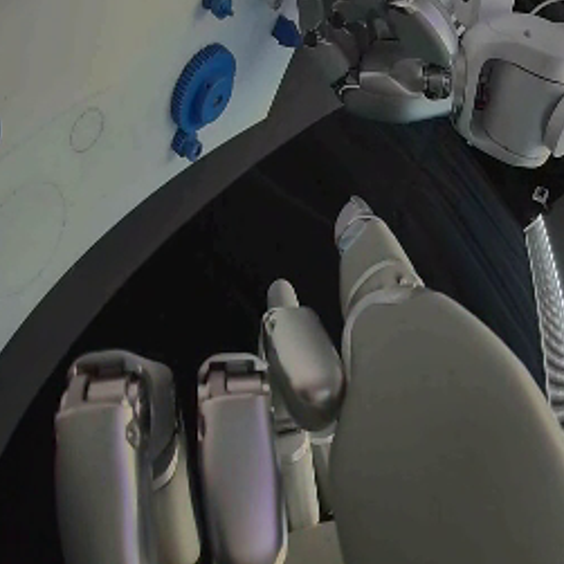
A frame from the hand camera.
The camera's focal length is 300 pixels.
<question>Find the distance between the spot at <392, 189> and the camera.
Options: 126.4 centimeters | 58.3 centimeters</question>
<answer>126.4 centimeters</answer>
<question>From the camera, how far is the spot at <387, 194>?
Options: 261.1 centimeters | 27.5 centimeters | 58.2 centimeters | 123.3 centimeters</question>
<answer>123.3 centimeters</answer>
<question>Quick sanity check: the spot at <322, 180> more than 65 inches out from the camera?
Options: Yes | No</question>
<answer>No</answer>
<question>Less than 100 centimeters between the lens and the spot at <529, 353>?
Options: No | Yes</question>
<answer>No</answer>
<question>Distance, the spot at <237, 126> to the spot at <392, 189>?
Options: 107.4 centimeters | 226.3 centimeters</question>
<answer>107.4 centimeters</answer>
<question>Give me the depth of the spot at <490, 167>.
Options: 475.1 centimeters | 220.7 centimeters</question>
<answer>220.7 centimeters</answer>
